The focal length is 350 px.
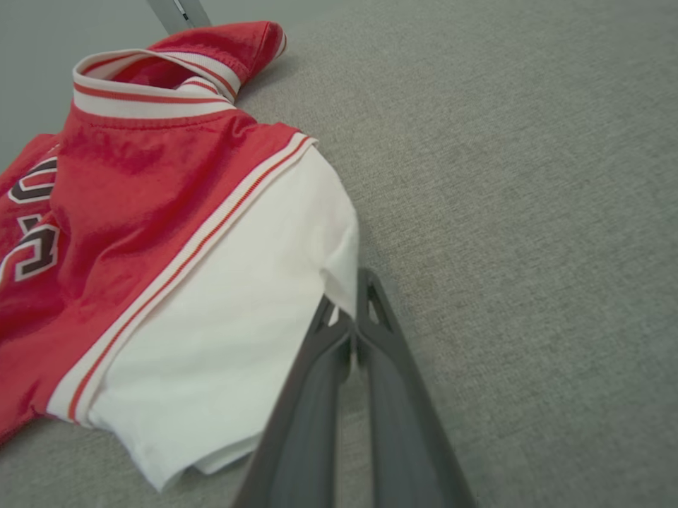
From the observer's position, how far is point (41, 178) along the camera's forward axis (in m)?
0.199

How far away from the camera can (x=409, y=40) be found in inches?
9.25

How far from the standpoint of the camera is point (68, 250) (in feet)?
0.533

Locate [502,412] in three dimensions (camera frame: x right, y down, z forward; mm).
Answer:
(48, 47, 102)

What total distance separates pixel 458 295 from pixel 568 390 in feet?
0.138

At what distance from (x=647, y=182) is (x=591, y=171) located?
1.8cm

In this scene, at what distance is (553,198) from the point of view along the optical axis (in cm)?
13.1

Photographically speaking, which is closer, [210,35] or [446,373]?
[446,373]

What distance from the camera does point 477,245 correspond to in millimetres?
130

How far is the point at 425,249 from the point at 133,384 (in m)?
0.121

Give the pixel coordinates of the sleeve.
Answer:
(228,311)

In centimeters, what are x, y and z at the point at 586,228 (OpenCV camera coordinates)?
(8.7, -0.9, 12.1)

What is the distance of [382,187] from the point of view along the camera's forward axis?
15.9 centimetres

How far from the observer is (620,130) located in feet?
0.452

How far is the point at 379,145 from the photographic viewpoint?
17.6cm

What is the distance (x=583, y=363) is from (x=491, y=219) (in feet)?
0.190

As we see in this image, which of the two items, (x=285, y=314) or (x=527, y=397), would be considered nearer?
(x=527, y=397)

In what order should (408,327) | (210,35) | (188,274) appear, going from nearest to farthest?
(408,327)
(188,274)
(210,35)
